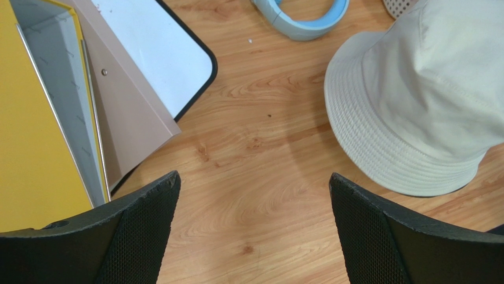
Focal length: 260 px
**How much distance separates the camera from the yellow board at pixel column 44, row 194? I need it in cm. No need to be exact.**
28

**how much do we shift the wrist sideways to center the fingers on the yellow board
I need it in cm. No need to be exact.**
24 to the left

